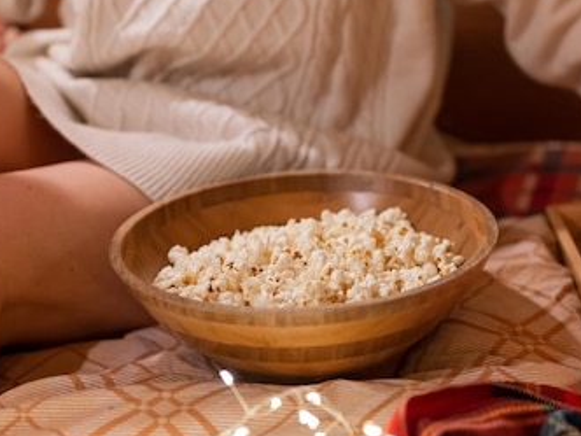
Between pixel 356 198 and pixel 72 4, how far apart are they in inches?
15.9

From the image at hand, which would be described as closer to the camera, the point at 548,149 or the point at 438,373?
the point at 438,373

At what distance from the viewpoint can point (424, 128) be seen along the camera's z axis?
1285 mm

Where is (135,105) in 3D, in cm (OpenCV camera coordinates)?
(-17, -13, 122)

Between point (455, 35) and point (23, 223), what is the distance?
73 centimetres

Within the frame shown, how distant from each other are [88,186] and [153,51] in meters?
0.20

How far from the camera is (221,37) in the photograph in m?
1.19

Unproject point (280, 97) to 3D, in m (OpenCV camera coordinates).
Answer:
(-0.01, -0.14, 1.23)

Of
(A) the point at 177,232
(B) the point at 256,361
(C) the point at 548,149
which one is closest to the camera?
(B) the point at 256,361

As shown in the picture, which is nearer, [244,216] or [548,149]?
[244,216]

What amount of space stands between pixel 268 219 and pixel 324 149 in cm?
12

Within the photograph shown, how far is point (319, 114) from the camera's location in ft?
4.07

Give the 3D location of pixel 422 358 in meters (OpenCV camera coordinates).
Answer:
(0.12, 0.13, 1.01)

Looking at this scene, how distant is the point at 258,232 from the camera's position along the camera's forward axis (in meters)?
1.05

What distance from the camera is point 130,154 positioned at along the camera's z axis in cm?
114

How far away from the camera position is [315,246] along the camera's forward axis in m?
1.01

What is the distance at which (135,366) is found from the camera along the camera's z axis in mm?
1028

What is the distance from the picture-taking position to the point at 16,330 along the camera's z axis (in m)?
1.06

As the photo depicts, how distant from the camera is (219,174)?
114cm

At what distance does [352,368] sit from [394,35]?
457 millimetres

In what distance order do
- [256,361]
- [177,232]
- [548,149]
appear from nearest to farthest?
[256,361] < [177,232] < [548,149]

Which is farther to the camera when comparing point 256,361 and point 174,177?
point 174,177

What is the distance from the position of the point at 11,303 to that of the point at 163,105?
0.99 ft
